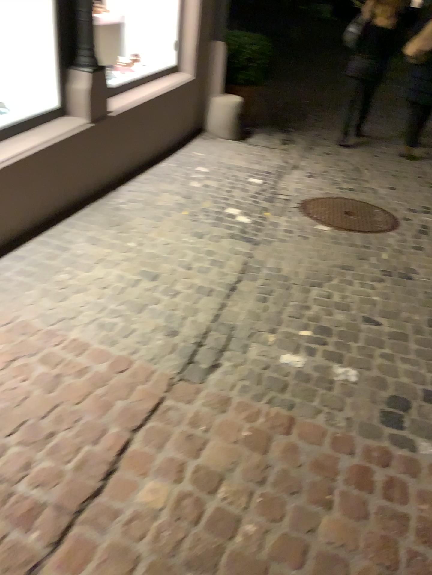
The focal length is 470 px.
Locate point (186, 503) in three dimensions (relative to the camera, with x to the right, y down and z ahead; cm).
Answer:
(-8, 64, 136)

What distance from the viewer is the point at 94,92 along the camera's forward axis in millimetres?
3031

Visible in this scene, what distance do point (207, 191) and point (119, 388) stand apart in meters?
2.27

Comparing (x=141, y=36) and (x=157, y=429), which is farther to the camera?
(x=141, y=36)

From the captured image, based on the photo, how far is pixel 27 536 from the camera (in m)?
1.23

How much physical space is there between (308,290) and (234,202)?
1281mm

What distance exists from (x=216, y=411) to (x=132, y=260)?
113 centimetres

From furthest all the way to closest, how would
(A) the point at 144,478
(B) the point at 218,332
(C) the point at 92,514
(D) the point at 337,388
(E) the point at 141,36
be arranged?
(E) the point at 141,36, (B) the point at 218,332, (D) the point at 337,388, (A) the point at 144,478, (C) the point at 92,514

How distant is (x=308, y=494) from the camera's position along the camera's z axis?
142 centimetres

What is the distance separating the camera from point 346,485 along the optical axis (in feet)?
4.78

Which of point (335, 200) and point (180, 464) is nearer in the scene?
point (180, 464)

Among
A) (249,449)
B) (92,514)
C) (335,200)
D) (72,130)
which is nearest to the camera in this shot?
(92,514)

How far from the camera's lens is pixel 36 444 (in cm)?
147

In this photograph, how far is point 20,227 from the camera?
2572 millimetres

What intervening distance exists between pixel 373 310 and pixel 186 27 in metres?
3.55

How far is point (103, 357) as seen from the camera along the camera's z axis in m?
1.86

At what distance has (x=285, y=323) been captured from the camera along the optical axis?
7.28 feet

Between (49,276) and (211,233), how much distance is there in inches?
43.4

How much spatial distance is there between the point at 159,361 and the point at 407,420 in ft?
3.13

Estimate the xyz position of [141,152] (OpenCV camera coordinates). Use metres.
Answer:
(-0.61, -1.06, 3.92)

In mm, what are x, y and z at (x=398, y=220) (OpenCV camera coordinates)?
(1395, -467, 3615)

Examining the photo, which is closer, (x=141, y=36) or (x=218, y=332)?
(x=218, y=332)

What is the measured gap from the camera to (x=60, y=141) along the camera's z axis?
274 centimetres
